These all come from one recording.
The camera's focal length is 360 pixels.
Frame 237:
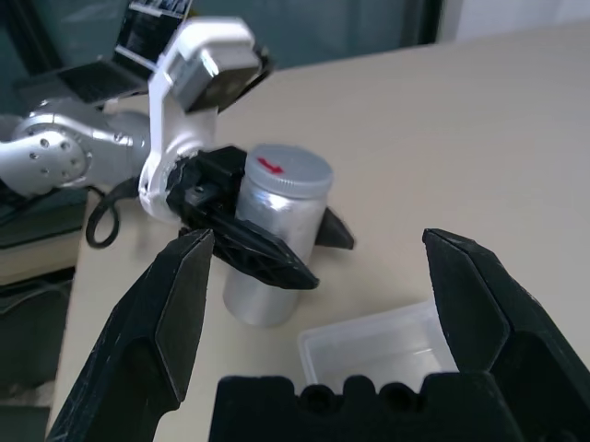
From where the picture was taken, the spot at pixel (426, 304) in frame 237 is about 26.5 cm away.
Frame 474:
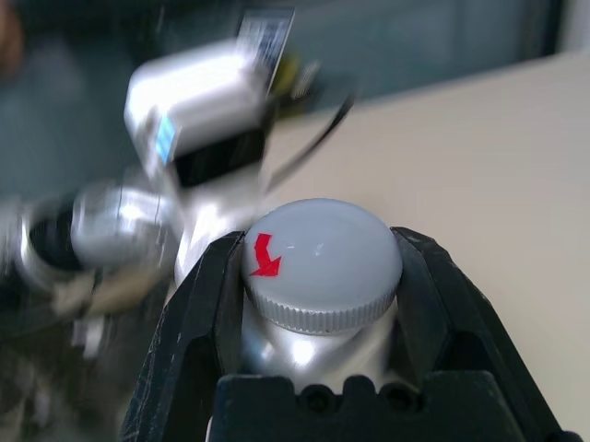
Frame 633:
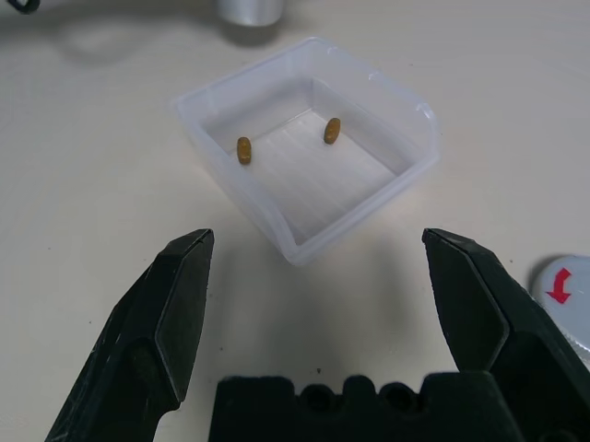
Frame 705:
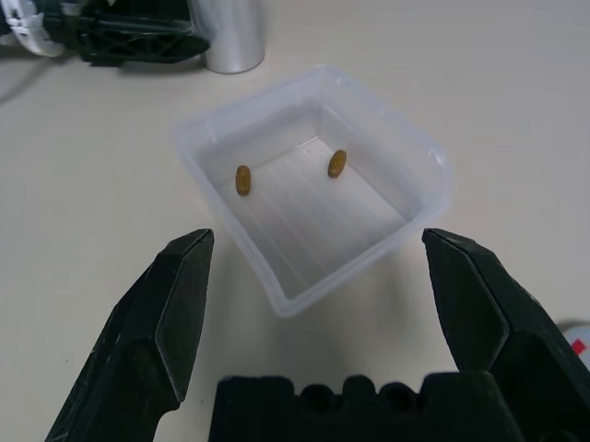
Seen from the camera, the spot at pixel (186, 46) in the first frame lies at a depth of 19.7 cm.
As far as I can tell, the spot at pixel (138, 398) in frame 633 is 6.7 cm from the camera.
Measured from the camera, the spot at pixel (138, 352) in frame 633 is 6.7 cm away.
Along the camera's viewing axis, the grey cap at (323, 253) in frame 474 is 11.3 cm out.
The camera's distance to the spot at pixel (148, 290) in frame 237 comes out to 8.6 cm.
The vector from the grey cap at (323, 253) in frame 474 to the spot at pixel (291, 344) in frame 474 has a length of 3.2 cm.
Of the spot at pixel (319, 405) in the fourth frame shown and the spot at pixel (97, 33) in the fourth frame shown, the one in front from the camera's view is the spot at pixel (319, 405) in the fourth frame shown.
